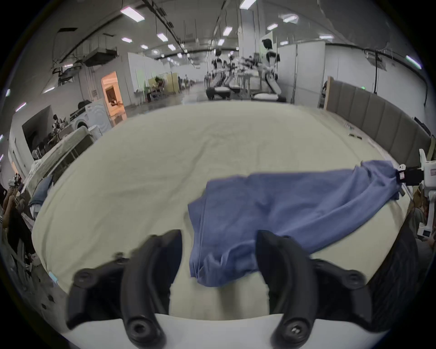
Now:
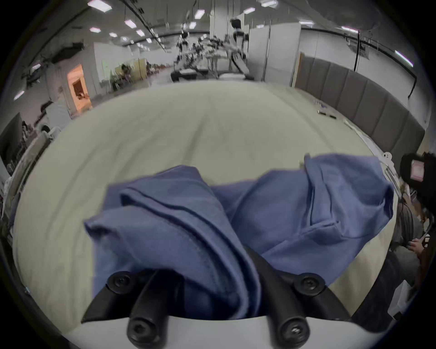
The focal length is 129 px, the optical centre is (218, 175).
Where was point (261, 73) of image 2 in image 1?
[291, 93]
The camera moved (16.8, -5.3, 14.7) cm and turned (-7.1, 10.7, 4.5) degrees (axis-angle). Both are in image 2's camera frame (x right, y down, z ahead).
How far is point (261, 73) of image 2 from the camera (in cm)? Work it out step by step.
In image 1: (291, 93)
Lens distortion: too large to triangulate
Estimated depth ≈ 258.3 cm
